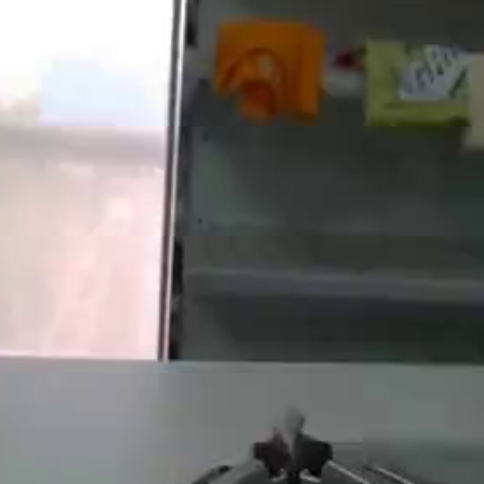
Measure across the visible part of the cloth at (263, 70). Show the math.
Real span: about 17.8 cm
Endpoints: (214, 70), (320, 70)
Span in the image = 320 - 214 = 106 px
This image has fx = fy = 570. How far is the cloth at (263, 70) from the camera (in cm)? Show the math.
Distance from the camera = focal length * real span / span in the image = 570 * 17.8 / 106 = 95.7 cm
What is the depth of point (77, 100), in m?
1.442
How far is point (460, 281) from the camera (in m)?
1.151
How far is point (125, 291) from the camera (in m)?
1.609
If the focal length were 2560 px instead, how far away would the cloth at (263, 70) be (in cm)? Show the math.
Distance from the camera = focal length * real span / span in the image = 2560 * 17.8 / 106 = 429.9 cm
